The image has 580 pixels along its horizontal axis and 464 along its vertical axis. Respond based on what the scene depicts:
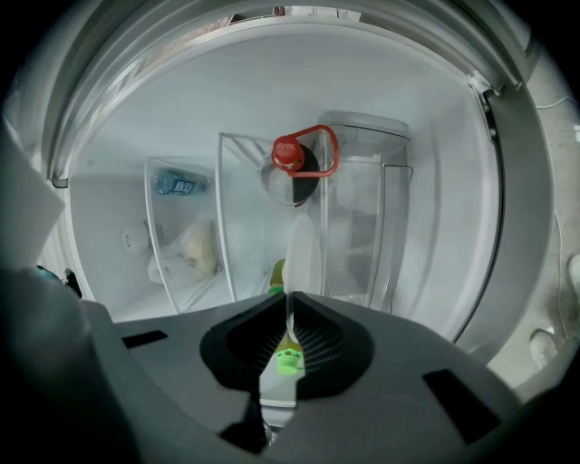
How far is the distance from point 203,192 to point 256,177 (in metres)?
0.212

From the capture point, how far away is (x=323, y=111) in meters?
0.151

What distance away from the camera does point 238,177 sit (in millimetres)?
468

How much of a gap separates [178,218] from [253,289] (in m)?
0.427

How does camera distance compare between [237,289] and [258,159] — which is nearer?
[258,159]

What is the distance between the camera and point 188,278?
0.409 meters

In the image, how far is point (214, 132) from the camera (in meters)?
0.184

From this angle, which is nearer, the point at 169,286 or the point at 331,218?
the point at 331,218

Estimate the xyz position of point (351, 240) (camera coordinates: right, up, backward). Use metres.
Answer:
(0.090, -0.017, -0.194)

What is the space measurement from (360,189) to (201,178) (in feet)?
1.608

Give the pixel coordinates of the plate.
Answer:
(301, 256)

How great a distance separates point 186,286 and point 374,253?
561 millimetres

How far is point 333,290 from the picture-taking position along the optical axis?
21.4 centimetres

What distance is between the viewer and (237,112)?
14.5 centimetres

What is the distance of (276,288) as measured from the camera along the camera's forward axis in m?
0.275

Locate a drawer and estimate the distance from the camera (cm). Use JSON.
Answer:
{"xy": [362, 218], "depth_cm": 18.4}

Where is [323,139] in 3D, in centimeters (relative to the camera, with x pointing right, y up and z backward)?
(4.7, 13.2, -17.7)

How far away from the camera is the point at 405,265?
0.653 ft

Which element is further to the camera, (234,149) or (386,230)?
(234,149)
